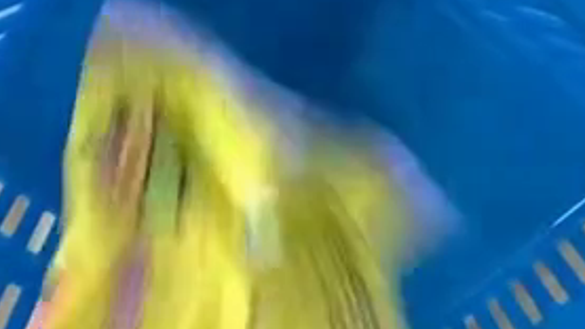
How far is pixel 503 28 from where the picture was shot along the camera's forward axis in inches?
5.89

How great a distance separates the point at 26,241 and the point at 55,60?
4.1 cm

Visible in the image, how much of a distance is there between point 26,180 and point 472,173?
4.09 inches

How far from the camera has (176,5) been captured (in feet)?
0.471

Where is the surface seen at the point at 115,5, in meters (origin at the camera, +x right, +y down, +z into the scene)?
(-0.037, -0.033, 0.142)

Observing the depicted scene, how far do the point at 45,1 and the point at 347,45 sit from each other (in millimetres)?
63

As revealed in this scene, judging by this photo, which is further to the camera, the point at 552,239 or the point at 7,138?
the point at 552,239

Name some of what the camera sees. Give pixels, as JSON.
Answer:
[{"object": "blurred yellow packet", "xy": [210, 254]}]

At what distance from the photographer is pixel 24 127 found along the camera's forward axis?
0.494 feet

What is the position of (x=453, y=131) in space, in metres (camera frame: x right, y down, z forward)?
(0.035, -0.007, 0.162)

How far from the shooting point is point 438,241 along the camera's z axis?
174 millimetres

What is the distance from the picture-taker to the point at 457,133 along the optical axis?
0.162 m

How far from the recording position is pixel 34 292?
0.141m

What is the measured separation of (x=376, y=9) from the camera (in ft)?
0.486

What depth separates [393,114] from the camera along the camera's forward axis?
0.159 m

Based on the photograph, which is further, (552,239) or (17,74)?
(552,239)
